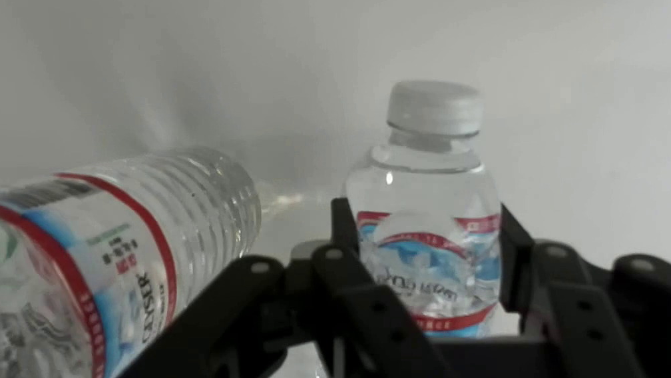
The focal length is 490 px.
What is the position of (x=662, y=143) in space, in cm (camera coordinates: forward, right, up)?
(21.5, 14.3, 2.0)

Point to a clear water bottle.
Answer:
(425, 266)

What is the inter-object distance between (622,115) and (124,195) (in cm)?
20.4

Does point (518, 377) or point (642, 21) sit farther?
point (642, 21)

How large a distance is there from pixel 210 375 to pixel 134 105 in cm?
18.7

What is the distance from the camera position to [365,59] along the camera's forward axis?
222mm

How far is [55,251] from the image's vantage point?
112 millimetres

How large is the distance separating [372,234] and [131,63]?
0.156 m

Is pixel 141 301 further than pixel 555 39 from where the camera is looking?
No

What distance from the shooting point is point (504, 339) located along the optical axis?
0.327ft

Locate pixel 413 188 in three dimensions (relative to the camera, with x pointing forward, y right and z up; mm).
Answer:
(166, 26, 0)

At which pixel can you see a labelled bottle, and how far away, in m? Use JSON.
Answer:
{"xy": [120, 266], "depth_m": 0.127}

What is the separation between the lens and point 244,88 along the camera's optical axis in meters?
0.232

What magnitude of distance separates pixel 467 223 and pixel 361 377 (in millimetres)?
79

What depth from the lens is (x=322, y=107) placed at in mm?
229

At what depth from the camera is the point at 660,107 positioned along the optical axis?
0.695 ft

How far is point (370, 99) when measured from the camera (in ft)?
0.741

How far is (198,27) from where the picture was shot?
228mm
